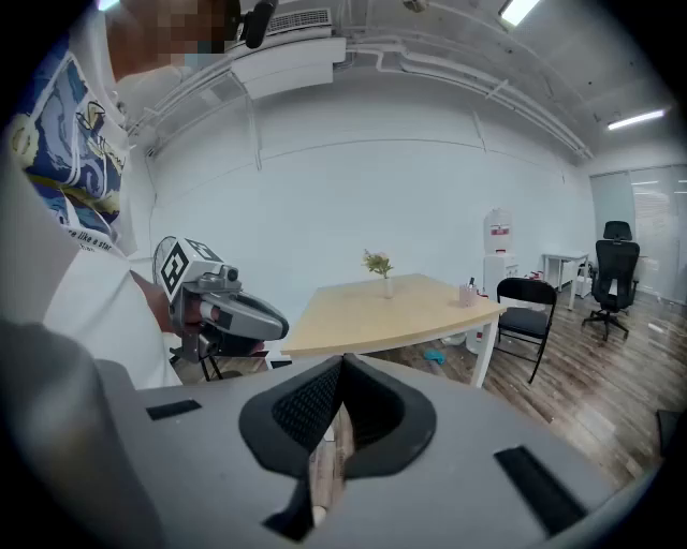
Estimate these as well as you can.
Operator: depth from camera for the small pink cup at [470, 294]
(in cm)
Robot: 63.6
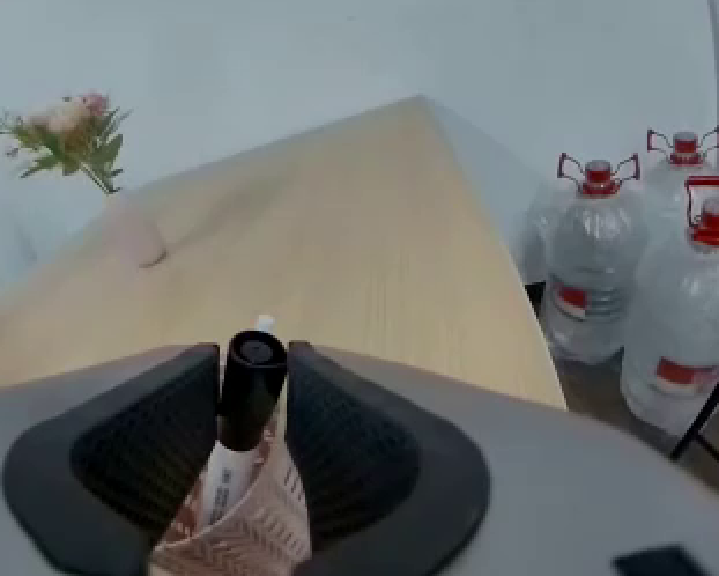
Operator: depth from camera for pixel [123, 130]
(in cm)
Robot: 90.1
